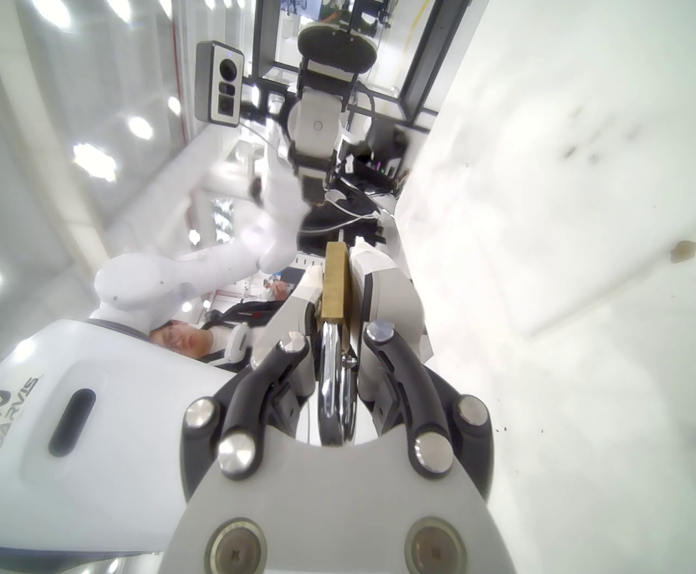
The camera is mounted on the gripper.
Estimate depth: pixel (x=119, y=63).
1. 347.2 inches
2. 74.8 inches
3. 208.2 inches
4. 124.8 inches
4.
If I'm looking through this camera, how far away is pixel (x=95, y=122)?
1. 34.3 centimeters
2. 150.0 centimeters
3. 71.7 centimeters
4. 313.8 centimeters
4.
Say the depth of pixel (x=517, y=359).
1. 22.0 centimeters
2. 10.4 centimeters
1.
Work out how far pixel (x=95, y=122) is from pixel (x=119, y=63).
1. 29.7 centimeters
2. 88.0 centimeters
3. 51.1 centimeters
2.
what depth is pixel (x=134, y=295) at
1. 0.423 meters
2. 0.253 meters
1.
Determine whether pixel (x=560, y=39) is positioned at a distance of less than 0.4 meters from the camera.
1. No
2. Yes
2.
